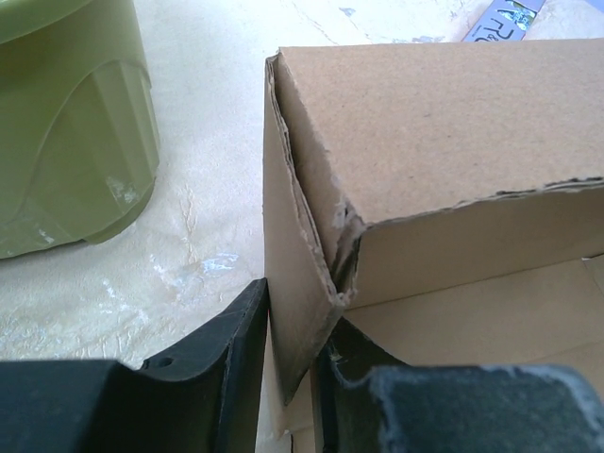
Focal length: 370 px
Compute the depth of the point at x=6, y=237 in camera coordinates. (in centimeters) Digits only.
18.8
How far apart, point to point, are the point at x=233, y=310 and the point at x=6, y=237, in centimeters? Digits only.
15.6
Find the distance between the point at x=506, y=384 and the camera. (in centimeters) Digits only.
3.2
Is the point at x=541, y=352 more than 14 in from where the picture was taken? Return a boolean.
False
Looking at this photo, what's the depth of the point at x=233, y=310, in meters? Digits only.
0.110
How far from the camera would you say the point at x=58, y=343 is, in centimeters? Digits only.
21.0
